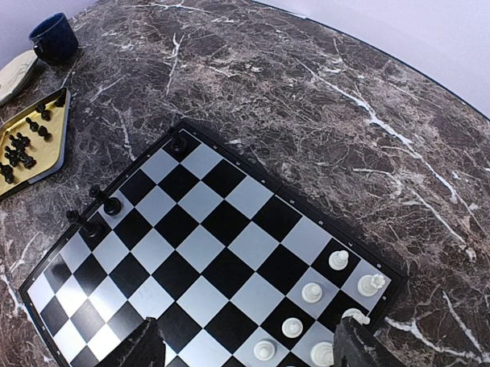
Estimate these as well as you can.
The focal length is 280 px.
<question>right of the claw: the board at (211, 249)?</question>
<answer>nope</answer>
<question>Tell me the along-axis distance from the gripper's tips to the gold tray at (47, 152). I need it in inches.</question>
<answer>Around 10.1 inches to go.</answer>
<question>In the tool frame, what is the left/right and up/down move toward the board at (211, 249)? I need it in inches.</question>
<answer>To line the gripper up with the board at (211, 249) in its own frame, it should move 1.3 inches to the left and 2.1 inches down.</answer>
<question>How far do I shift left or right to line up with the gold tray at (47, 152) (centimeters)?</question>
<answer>For the gold tray at (47, 152): 29.5 centimeters to the left.</answer>
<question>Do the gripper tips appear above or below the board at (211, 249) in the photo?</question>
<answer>In the photo, the gripper tips are below the board at (211, 249).</answer>
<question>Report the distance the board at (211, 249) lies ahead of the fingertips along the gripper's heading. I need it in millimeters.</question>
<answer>Looks like 124 millimeters.</answer>
